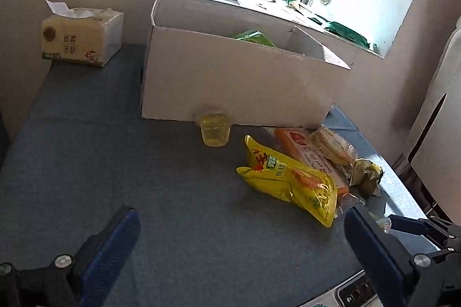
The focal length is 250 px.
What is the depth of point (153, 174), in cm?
23.5
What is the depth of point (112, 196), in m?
0.20
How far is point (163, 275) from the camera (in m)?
0.16
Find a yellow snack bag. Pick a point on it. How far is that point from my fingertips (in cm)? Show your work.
Where the fingertips would meet: at (243, 201), depth ≈ 13.1 cm
Yellow snack bag: at (274, 174), depth ≈ 25.0 cm
Forward = object depth - fingertip depth = 25.0 - 13.1 = 11.9 cm
Right of the fingertips ≈ 3.1 cm
Down from the fingertips ≈ 0.4 cm
Distance = sqrt(forward^2 + right^2 + down^2) = sqrt(11.9^2 + 3.1^2 + 0.4^2) = 12.3 cm
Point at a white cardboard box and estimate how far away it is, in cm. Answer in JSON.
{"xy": [196, 74], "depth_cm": 27.5}
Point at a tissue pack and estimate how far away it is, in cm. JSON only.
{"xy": [86, 36], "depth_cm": 31.0}
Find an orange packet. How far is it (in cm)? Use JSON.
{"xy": [296, 143], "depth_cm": 33.5}
